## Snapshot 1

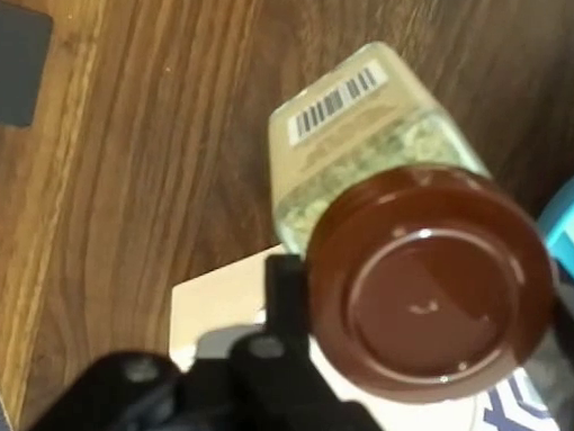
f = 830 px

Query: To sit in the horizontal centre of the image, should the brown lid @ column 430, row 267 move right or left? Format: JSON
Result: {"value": "left"}
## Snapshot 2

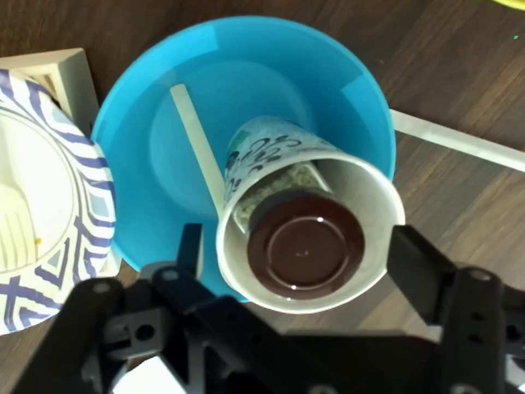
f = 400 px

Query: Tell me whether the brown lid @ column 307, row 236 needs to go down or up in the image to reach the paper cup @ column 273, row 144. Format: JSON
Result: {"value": "up"}
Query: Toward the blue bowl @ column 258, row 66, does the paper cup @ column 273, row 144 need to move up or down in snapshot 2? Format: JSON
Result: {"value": "up"}
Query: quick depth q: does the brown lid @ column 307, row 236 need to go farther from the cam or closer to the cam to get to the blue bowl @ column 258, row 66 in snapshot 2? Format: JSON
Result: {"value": "farther"}
